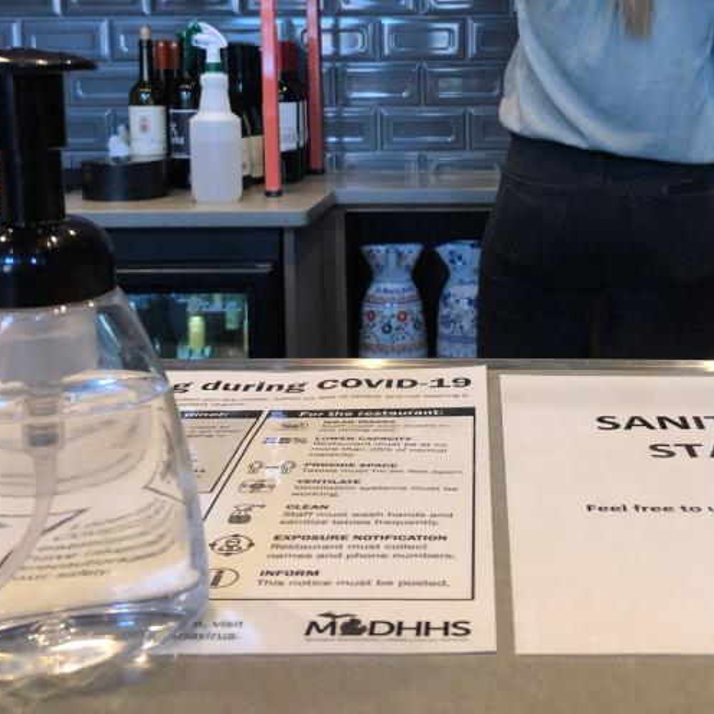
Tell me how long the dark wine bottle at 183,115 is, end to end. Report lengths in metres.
about 0.29 meters

